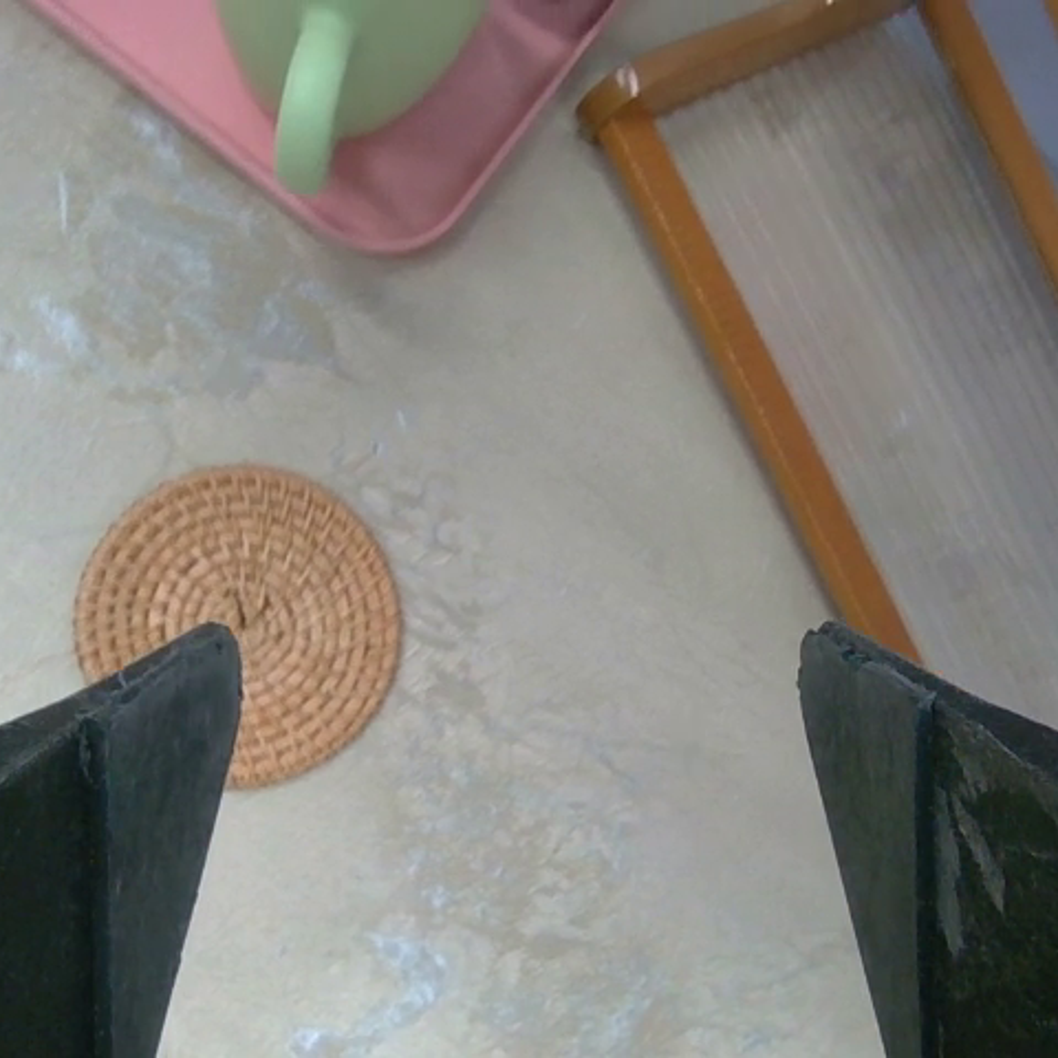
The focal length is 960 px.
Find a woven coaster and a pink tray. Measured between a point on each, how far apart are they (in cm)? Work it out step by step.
Woven coaster: pixel (241, 549), depth: about 30.0 cm
Pink tray: pixel (411, 175), depth: about 32.8 cm
Difference in the image plane: about 13.8 cm
Depth difference = 32.8 - 30.0 = 2.8 cm
Distance = sqrt(difference in the image plane^2 + depth difference^2) = sqrt(13.8^2 + 2.8^2) = 14.1 cm
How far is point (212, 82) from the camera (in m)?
0.308
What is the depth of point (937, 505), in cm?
39.5
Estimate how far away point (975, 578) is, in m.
0.398
